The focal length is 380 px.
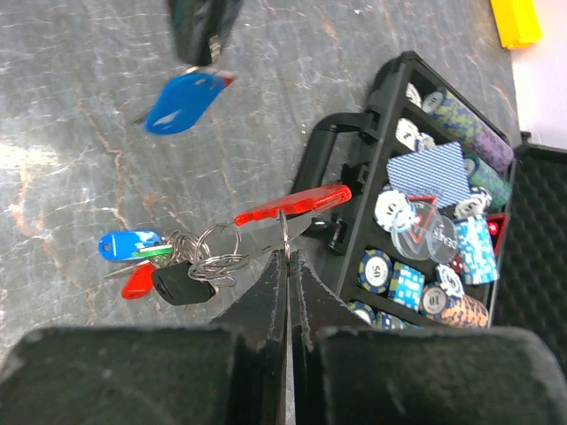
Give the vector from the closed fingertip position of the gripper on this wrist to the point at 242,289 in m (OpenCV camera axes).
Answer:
(-0.040, 0.053, 0.201)

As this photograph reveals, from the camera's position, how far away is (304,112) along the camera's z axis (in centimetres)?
40.7

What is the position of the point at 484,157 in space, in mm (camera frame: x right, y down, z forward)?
(242, -67, 453)

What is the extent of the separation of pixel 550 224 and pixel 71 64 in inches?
21.46

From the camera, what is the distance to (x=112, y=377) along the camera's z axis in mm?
31

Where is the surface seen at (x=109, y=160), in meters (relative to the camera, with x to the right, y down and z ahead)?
(-0.140, -0.042, 0.311)

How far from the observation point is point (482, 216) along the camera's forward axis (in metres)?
0.40

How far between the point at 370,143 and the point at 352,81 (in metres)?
0.11

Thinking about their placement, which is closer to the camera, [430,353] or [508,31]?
[430,353]

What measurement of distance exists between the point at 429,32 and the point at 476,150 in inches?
7.65

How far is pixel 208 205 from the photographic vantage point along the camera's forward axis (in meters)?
0.34

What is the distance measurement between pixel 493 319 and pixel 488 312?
0.01 m

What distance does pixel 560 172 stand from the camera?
48.6 centimetres

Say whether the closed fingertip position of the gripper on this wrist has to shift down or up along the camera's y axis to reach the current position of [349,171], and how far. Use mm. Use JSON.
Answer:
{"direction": "up", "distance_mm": 57}

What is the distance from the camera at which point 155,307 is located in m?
0.31

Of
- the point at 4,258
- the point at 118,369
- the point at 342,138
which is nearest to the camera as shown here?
the point at 118,369

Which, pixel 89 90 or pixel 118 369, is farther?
pixel 89 90

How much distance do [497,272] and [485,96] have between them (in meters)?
0.28

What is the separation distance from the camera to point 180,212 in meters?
0.33

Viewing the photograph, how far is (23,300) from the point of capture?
0.896 ft

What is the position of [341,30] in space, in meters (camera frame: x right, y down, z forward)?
(0.068, -0.214, 0.447)

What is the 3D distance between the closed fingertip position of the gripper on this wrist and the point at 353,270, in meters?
0.20

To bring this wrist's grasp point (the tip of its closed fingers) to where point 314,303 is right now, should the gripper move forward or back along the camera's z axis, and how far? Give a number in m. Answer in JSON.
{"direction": "back", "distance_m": 0.058}

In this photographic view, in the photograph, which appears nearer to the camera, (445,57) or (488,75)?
(445,57)

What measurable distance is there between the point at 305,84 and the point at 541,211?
339mm

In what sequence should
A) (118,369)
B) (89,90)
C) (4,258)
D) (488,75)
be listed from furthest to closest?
(488,75), (89,90), (4,258), (118,369)

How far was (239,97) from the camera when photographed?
0.37m
